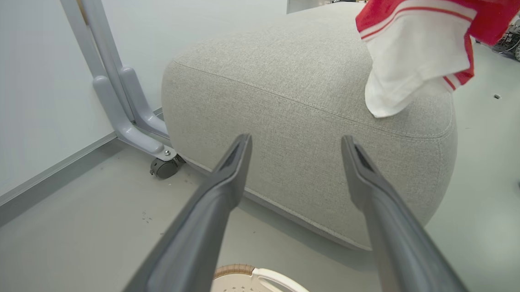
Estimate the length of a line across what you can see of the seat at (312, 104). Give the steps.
True size ≈ 48.4 cm
Endpoints: (206, 41), (448, 185)
Size in pixels = √((448 - 206)² + (185 - 41)²) = 282 px
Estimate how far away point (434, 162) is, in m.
0.291
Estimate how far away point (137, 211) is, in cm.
51.2
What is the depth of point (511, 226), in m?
0.556
